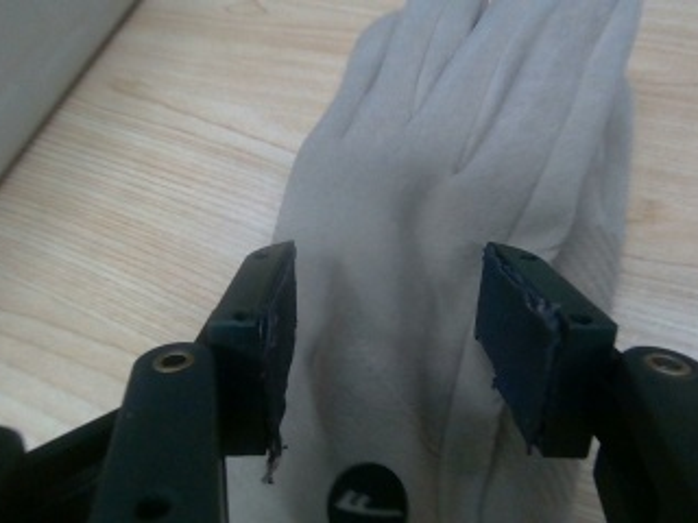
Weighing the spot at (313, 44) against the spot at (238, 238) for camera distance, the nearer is the spot at (238, 238).
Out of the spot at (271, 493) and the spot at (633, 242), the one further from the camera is the spot at (633, 242).
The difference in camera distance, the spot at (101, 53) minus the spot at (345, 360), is 11.5 cm.
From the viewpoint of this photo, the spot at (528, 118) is 13.3 cm away.
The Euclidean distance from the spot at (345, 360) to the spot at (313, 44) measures 14.9 cm.
